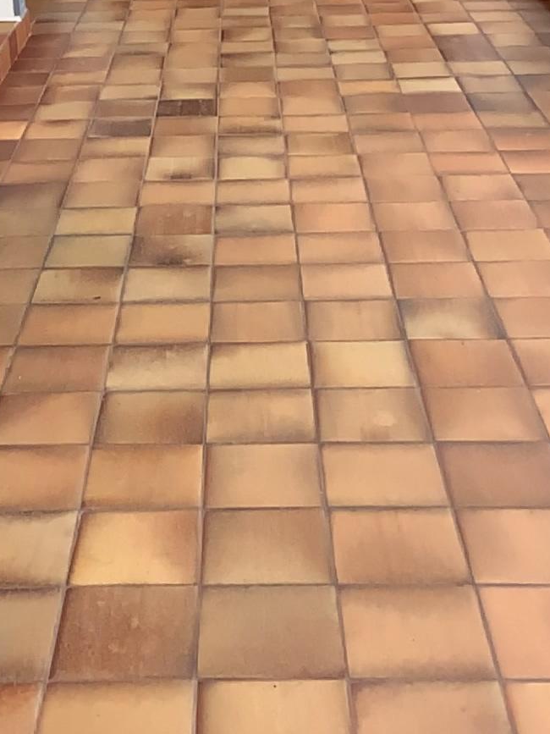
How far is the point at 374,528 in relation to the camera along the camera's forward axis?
8.77 ft

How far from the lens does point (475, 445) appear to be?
9.69 ft

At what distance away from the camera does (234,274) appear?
150 inches

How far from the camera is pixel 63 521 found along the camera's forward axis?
2690 mm

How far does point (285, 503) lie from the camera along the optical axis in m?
2.75

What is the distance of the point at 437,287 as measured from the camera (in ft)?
12.2

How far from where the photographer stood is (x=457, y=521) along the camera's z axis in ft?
8.83

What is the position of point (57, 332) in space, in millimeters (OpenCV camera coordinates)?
(-564, -90, 3469)

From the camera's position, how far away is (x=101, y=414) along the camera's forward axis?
10.1 feet

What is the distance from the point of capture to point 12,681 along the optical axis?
2.27 metres
